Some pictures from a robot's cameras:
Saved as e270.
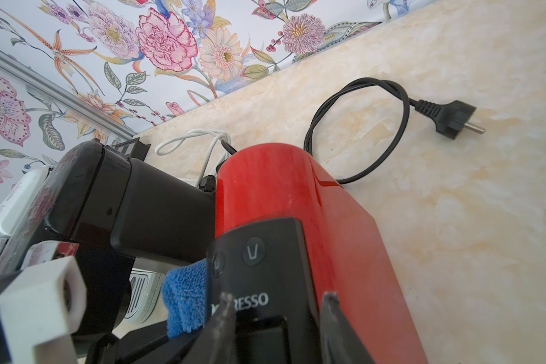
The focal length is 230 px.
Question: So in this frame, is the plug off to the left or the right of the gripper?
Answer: right

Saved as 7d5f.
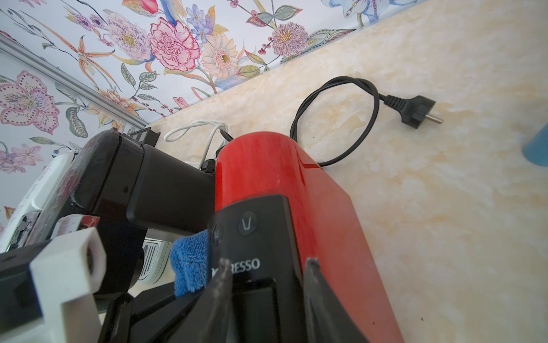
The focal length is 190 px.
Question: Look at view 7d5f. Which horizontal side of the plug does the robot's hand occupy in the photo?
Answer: left

